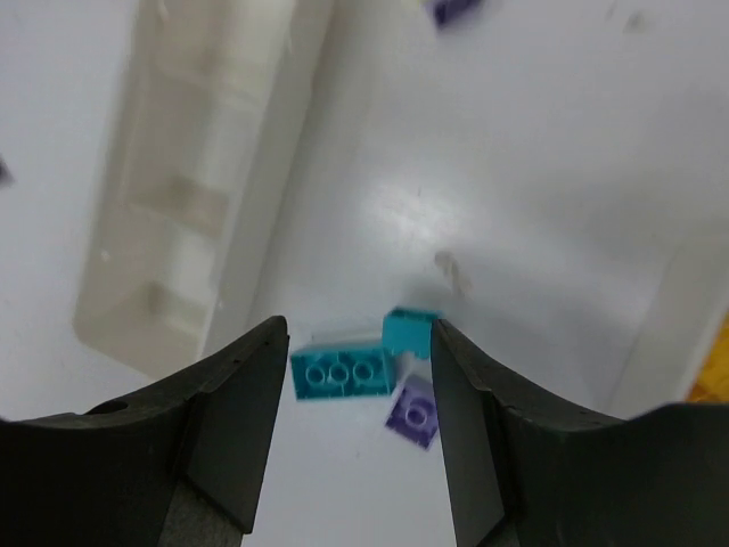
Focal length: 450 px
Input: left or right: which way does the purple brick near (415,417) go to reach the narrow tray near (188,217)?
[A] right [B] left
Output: B
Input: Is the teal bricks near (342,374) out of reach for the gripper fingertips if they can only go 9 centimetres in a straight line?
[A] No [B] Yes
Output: B
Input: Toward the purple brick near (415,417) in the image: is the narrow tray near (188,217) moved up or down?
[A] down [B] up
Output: A
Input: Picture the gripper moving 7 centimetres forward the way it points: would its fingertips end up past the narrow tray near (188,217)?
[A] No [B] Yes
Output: A
